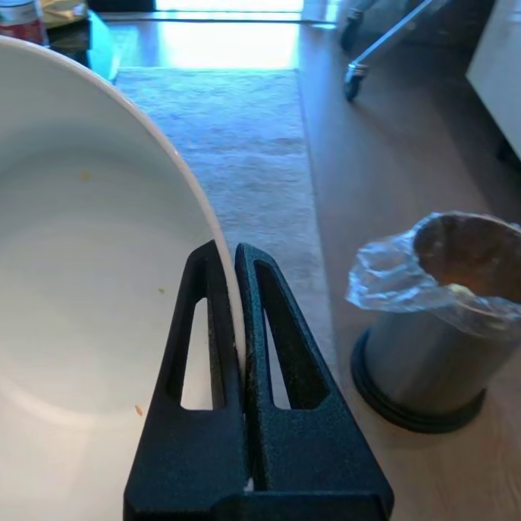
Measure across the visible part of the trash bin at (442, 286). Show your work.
Real span ≈ 22.9 cm
Edges: (398, 235), (506, 360)
Span in pixels = √((506 − 398)² + (360 − 235)²) = 165 px
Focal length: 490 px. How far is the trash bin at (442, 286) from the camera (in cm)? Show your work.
Depth = focal length × real span ÷ span in pixels = 490 × 22.9 ÷ 165 = 68.0 cm
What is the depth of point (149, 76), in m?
1.680
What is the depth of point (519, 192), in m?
1.237
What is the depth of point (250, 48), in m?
1.798
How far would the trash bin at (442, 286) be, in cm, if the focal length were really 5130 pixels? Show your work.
Depth = focal length × real span ÷ span in pixels = 5130 × 22.9 ÷ 165 = 712.0 cm
